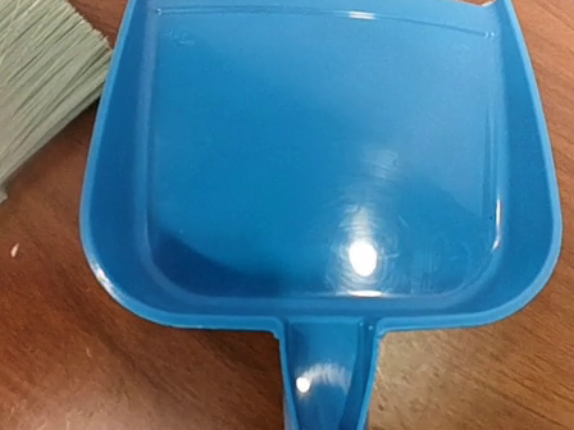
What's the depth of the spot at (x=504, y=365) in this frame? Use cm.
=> Its depth is about 11.4 cm.
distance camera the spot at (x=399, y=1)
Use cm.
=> That's 12.6 cm.
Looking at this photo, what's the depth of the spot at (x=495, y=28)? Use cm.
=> Its depth is about 12.5 cm.
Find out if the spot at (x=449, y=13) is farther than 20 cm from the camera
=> no
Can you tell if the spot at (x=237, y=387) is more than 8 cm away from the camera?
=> yes
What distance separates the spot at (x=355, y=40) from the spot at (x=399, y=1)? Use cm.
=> approx 2.2 cm
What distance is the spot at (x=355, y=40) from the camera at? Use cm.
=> 12.4 cm.
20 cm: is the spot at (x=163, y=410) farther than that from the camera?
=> no
